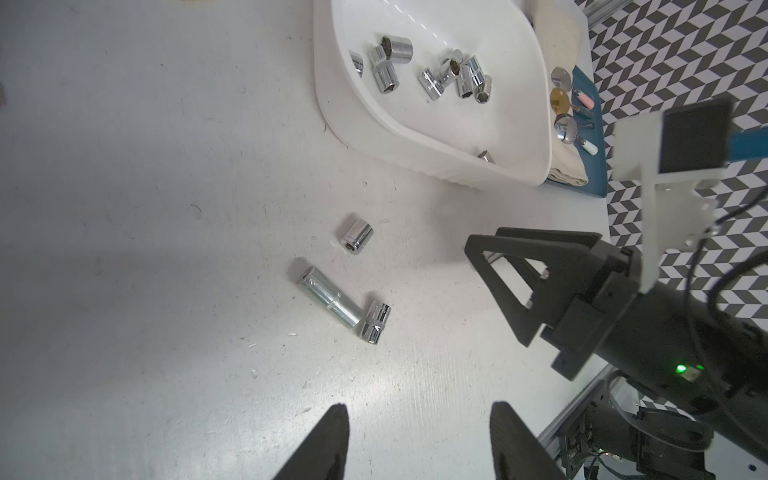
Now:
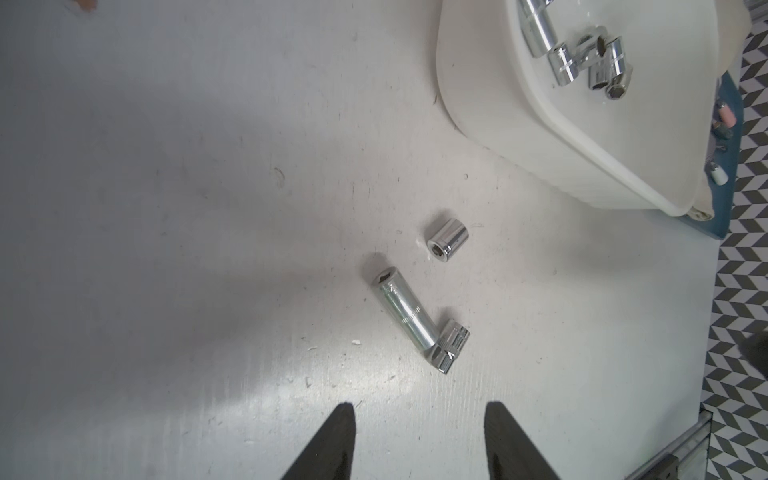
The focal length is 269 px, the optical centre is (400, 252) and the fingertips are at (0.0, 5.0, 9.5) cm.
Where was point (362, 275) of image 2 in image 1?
[287, 278]
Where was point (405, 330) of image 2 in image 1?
[332, 315]
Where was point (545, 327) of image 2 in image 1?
[463, 294]
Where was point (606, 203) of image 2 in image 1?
[487, 185]
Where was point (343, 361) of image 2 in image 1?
[283, 352]
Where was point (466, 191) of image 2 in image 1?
[368, 196]
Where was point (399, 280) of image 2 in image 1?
[318, 275]
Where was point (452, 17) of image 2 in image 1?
[320, 66]
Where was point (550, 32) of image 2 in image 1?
[411, 63]
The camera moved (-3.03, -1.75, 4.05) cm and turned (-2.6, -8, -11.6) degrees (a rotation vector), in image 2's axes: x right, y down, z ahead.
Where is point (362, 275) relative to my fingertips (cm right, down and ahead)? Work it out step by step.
In image 1: (287, 278)
Lens distortion: small
Corrected for the turn = (287, 278) rotated by (2.6, 8, 11.6) degrees = (327, 246)
Parallax in x = 327 - 362 = -35 px
Pixels from centre = 327 - 400 = -73 px
Depth = (focal length * move right - pixels from centre * move ahead) / parallax = (269 * (-3.03) - (-73) * 4.05) / (-35) = (-815.07 - (-295.65)) / (-35) = -519.42 / (-35) = 14.8 cm
Right of the camera = (x - centre x) * depth / focal length = (362 - 400) * 14.8 / 269 = -2.1 cm
Down from the camera = (y - centre y) * depth / focal length = (275 - 252) * 14.8 / 269 = 1.3 cm
From the fingertips = (right, down, depth) - fingertips = (-2.1, 1.3, 14.8) - (0.0, 5.0, 9.5) = (-2.1, -3.7, 5.3) cm
Between the fingers? no
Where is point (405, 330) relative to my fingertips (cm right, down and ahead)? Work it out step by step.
In image 1: (332, 315)
Lens distortion: small
Corrected for the turn = (332, 315) rotated by (2.6, 8, 11.6) degrees = (361, 290)
Parallax in x = 361 - 405 = -44 px
Pixels from centre = 361 - 400 = -39 px
Depth = (focal length * move right - pixels from centre * move ahead) / parallax = (269 * (-3.03) - (-39) * 4.05) / (-44) = (-815.07 - (-157.95)) / (-44) = -657.12 / (-44) = 14.9 cm
Right of the camera ≈ 0.2 cm
Down from the camera ≈ 4.0 cm
From the fingertips = (right, down, depth) - fingertips = (0.2, 4.0, 14.9) - (0.0, 5.0, 9.5) = (0.2, -1.0, 5.4) cm
Between the fingers? no
